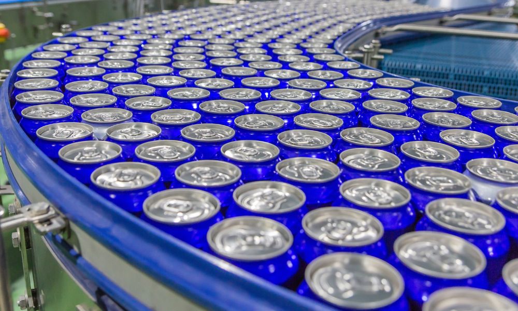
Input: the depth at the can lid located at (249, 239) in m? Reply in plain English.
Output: Close to 0.457 metres.
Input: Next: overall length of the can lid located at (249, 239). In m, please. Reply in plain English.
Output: 0.053 metres, roughly.
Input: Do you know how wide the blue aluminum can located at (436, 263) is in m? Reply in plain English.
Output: Roughly 0.058 metres.
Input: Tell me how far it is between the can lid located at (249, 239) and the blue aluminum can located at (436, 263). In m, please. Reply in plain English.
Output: About 0.114 metres.
